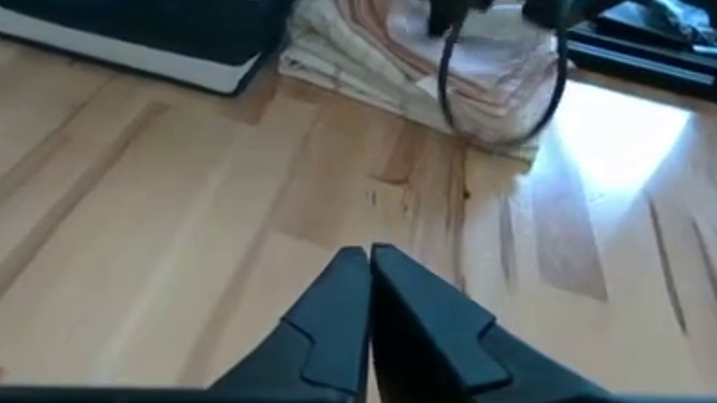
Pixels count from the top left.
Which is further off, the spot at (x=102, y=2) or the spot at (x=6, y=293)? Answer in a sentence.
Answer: The spot at (x=102, y=2) is the farther one.
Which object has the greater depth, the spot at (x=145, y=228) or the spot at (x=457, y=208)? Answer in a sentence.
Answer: The spot at (x=457, y=208) is the farther one.
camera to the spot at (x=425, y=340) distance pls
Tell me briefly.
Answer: Approximately 7.0 centimeters.
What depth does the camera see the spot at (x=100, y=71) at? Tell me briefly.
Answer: Somewhere near 46.4 centimeters.
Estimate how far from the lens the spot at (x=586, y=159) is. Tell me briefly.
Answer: 51.7 centimeters.
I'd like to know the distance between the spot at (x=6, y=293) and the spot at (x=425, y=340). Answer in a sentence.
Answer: It comes to 29.6 centimeters.
